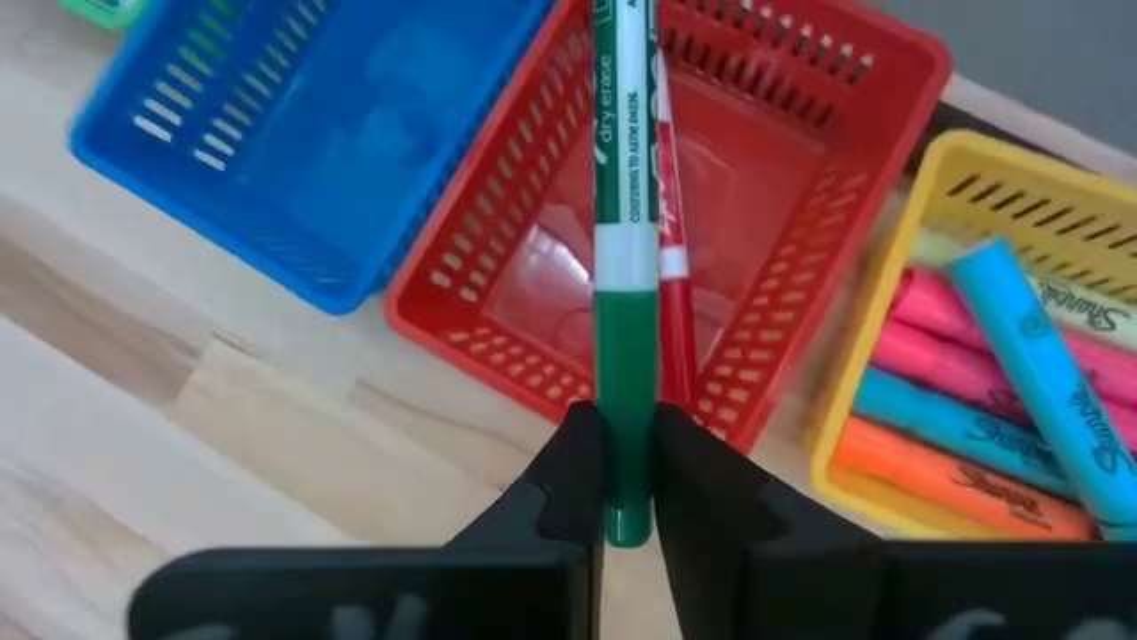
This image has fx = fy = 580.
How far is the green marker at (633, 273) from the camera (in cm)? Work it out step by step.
Actual size ≈ 1.0 cm
Edges: (596, 273), (658, 273)
Size in the image = 658 - 596 = 62 px
Distance from the camera = focal length * actual size / size in the image = 580 * 1.0 / 62 = 9.4 cm
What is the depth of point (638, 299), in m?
0.096
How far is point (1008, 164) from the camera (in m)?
0.165
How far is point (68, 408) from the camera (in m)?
0.236
